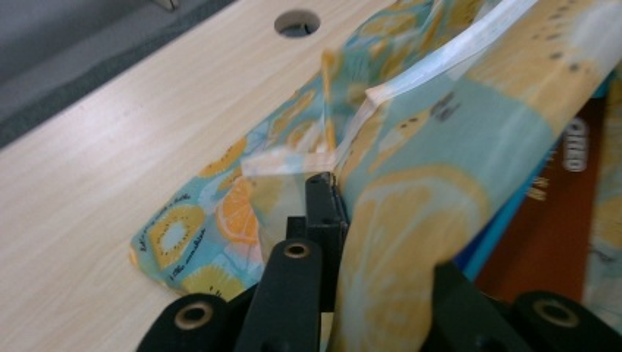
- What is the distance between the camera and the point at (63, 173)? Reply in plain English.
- The camera is 26.3 cm from the point at (63, 173).
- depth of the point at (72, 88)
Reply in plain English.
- 128.1 cm, roughly.
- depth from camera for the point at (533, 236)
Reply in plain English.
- It's about 16.5 cm away.
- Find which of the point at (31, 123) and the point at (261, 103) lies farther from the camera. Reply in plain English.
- The point at (31, 123), it's more distant.
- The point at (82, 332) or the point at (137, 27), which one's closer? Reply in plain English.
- The point at (82, 332), by the look of it.
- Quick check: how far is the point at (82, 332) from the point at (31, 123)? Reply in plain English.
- Looks like 137.7 cm.
